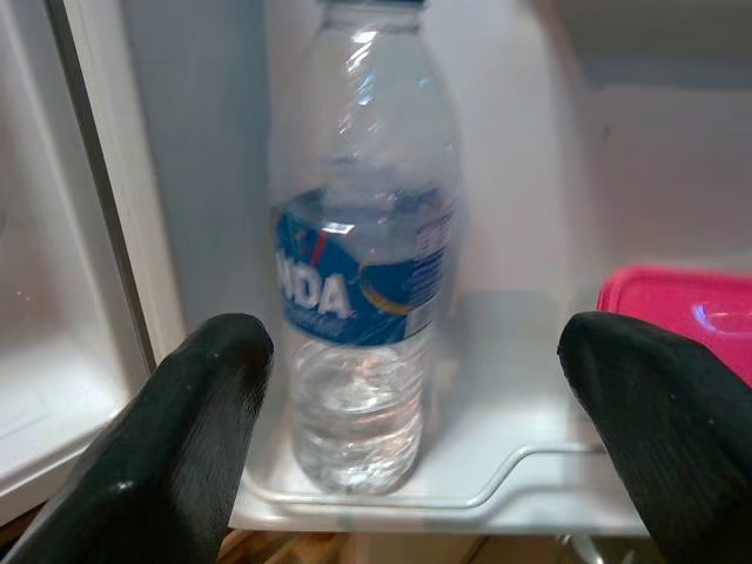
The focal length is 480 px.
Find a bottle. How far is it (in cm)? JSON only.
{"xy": [364, 152], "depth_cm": 14.5}
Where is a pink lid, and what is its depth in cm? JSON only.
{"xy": [703, 306], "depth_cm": 16.7}
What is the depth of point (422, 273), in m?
0.164
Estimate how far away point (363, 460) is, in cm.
20.9
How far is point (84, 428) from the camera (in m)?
0.272
